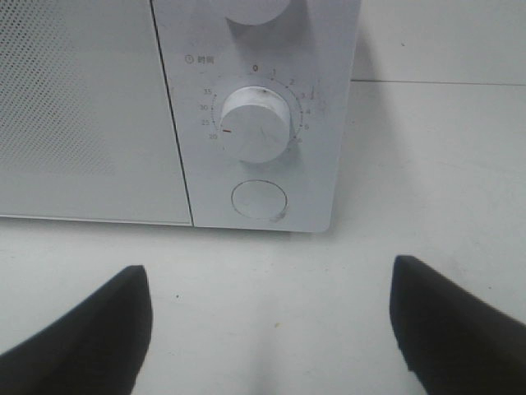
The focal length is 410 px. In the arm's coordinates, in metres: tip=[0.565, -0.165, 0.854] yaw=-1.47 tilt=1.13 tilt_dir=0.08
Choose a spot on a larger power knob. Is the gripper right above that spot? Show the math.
Larger power knob: at (255, 132)
Where the gripper would land: below the image
Offset right in the image ≈ -0.001 m
Offset up in the image ≈ 0.101 m
Image right, in the arm's axes = (cos(yaw), sin(yaw)) = (cos(-1.47), sin(-1.47)) = (0.101, -0.995)
Image up, in the arm's axes = (-sin(yaw), cos(yaw)) = (0.995, 0.101)
Move = offset right · image right + offset up · image up = -0.001 · (0.101, -0.995) + 0.101 · (0.995, 0.101) = (0.100, 0.011) m
New position = tip + move = (0.565, -0.165) + (0.100, 0.011) = (0.665, -0.154) m
Length of the move = √(0.100² + 0.011²) = 0.101 m
Lined up (within 0.02 m)? 0.101 ≥ 0.02, so no
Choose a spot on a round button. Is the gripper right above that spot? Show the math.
Round button: at (256, 199)
Where the gripper would land: below the image
Offset right in the image ≈ 0.003 m
Offset up in the image ≈ 0.111 m
Image right, in the arm's axes = (cos(yaw), sin(yaw)) = (cos(-1.47), sin(-1.47)) = (0.101, -0.995)
Image up, in the arm's axes = (-sin(yaw), cos(yaw)) = (0.995, 0.101)
Move = offset right · image right + offset up · image up = 0.003 · (0.101, -0.995) + 0.111 · (0.995, 0.101) = (0.111, 0.008) m
New position = tip + move = (0.565, -0.165) + (0.111, 0.008) = (0.676, -0.157) m
Length of the move = √(0.111² + 0.008²) = 0.111 m
Lined up (within 0.02 m)? 0.111 ≥ 0.02, so no
